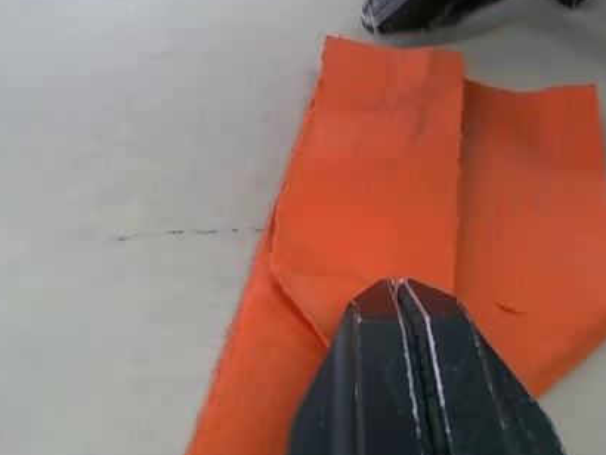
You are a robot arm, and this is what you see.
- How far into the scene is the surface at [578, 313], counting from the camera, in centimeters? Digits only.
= 10.3
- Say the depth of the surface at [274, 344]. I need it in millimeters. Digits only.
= 95
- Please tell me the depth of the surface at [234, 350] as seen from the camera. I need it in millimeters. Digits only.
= 97
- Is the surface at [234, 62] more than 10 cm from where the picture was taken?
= yes
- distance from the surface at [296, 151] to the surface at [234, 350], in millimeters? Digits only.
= 51
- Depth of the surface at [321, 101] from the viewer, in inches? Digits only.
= 5.5
